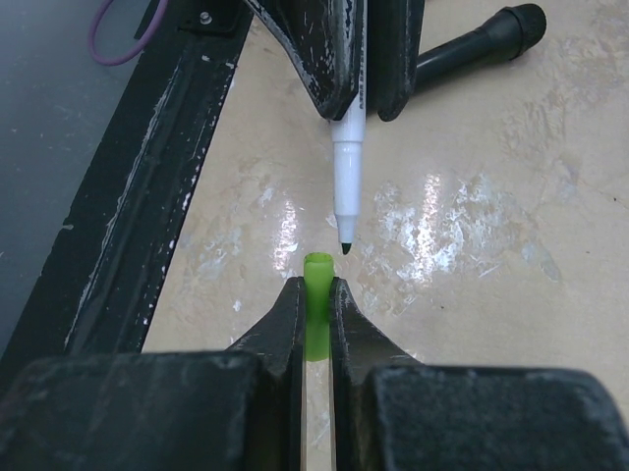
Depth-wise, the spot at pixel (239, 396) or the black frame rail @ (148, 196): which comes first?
spot at pixel (239, 396)
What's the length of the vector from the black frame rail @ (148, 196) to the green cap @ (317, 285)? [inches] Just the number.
11.5
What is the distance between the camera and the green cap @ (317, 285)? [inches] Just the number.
5.3
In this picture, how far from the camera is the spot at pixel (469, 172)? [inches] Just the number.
14.2
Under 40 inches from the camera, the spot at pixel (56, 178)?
Yes.
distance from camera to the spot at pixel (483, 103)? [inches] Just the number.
15.3
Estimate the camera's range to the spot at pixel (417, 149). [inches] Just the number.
14.7
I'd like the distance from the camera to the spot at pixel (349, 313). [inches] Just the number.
4.2
